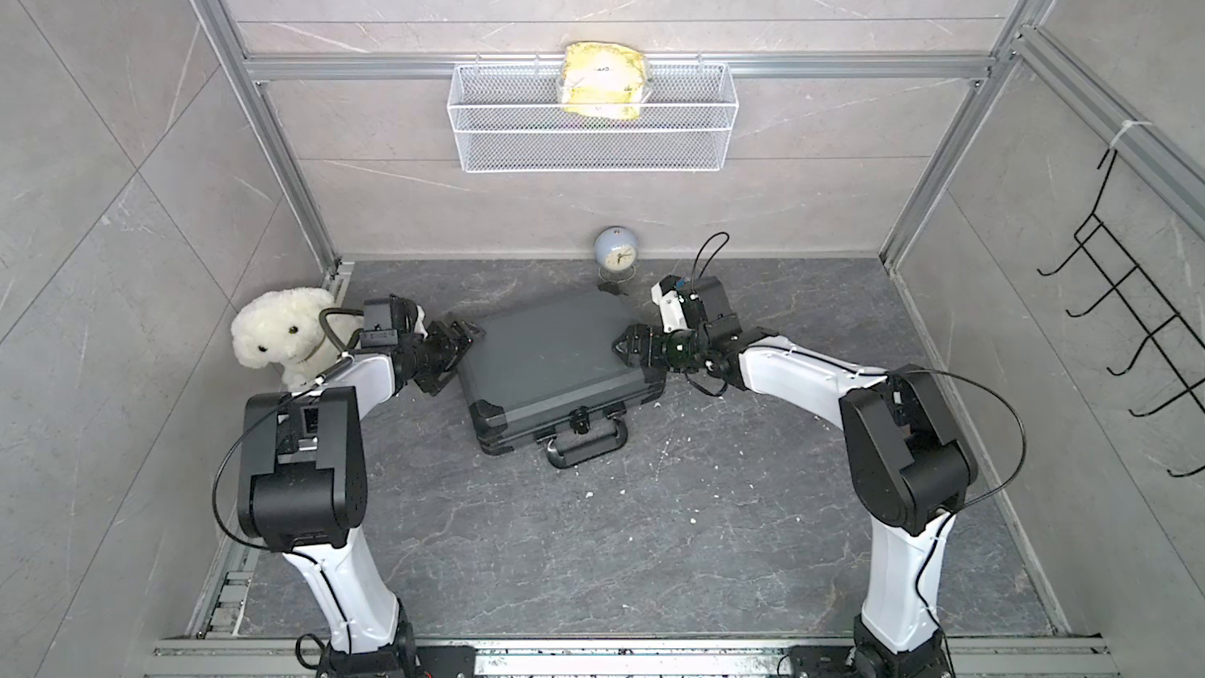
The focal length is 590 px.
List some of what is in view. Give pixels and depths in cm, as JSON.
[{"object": "white wire mesh basket", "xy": [496, 122], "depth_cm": 90.6}, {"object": "yellow packet in basket", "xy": [602, 81], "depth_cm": 87.7}, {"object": "black wire hook rack", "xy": [1102, 289], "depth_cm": 75.5}]
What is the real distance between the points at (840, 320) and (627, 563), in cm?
62.0
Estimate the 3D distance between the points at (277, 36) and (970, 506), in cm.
129.0
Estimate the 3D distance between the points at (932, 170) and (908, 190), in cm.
6.3
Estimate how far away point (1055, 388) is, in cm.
85.4
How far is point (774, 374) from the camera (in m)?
0.66
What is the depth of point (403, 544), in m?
0.87
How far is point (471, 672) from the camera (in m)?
0.76
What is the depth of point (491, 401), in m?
0.90
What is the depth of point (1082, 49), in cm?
80.8
